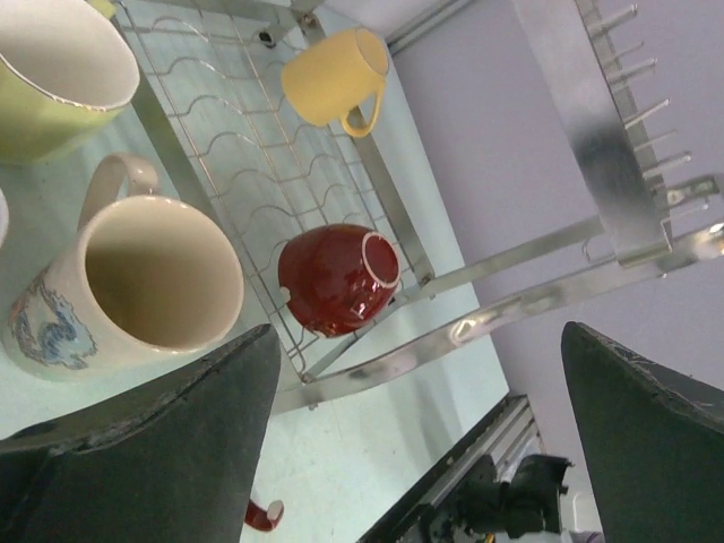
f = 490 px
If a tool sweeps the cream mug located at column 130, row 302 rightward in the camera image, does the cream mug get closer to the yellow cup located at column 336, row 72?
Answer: yes
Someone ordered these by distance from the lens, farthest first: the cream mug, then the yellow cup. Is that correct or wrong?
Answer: wrong
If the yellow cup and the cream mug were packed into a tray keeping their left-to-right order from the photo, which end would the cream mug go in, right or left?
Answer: left
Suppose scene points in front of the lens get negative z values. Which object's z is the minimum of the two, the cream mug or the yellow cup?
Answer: the yellow cup
